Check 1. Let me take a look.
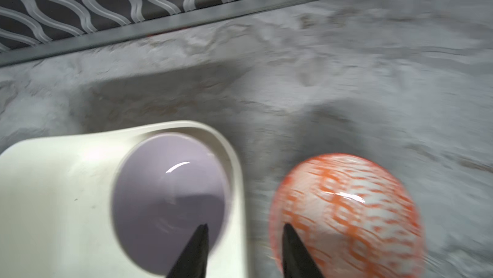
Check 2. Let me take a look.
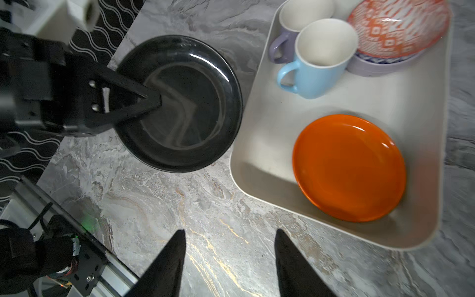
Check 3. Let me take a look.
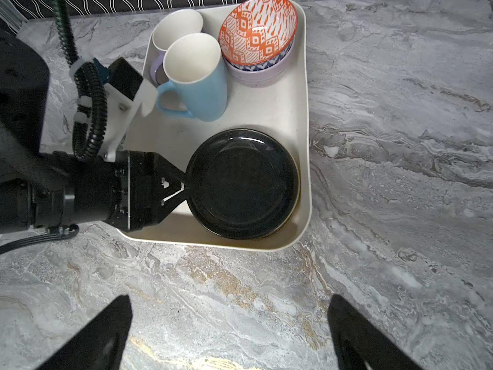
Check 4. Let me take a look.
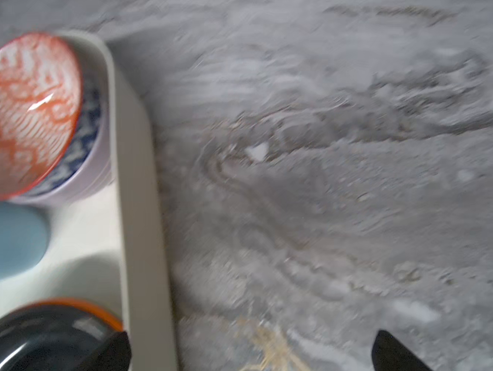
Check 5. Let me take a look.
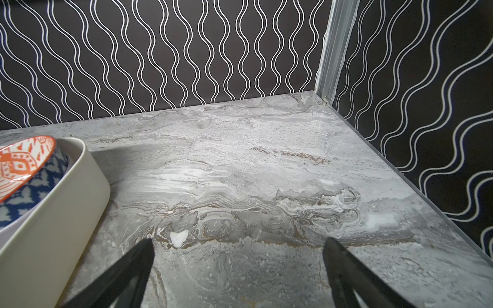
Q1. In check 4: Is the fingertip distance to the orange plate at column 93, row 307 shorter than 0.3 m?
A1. yes

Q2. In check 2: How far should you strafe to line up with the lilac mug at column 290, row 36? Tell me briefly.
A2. Close to 0.111 m to the right.

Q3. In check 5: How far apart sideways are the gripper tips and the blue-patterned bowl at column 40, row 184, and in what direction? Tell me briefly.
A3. About 0.185 m to the left, I think.

